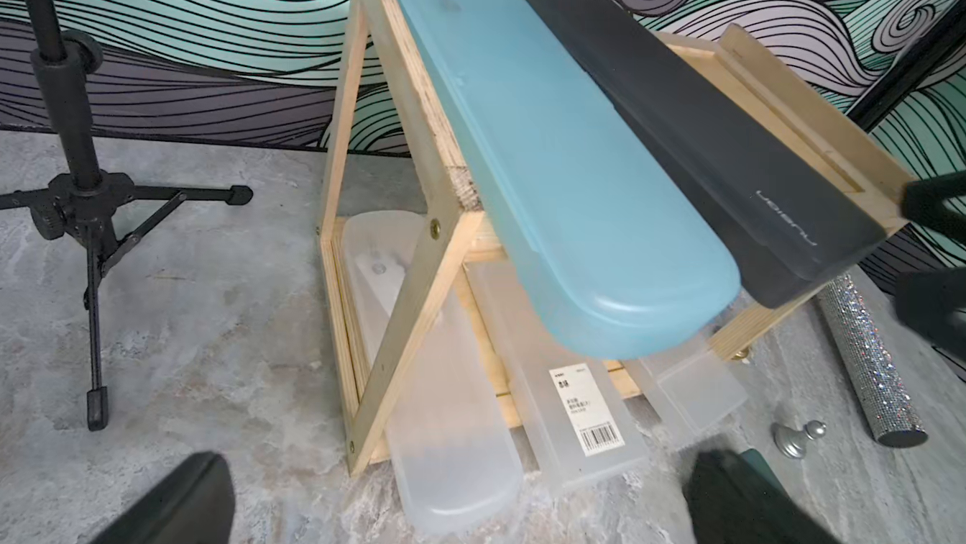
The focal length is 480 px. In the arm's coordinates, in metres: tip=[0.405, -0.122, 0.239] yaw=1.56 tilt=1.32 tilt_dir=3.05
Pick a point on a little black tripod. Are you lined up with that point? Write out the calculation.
Little black tripod: pixel (79, 223)
Going straight down, the gripper lands: below the picture
Gap right in the picture ~ -0.187 m
Gap up in the picture ~ 0.167 m
Picture right, in the arm's axes = (cos(yaw), sin(yaw)) = (cos(1.56), sin(1.56)) = (0.011, 1.000)
Picture up, in the arm's axes = (-sin(yaw), cos(yaw)) = (-1.000, 0.011)
Move = gap right * picture right + gap up * picture up = -0.187 * (0.011, 1.000) + 0.167 * (-1.000, 0.011) = (-0.169, -0.185) m
Goal = tip + move = (0.405, -0.122) + (-0.169, -0.185) = (0.236, -0.307) m
Length of the move = sqrt((-0.169)**2 + (-0.185)**2) = 0.251 m
Lined up (within 0.02 m)? 0.251 >= 0.02, so no
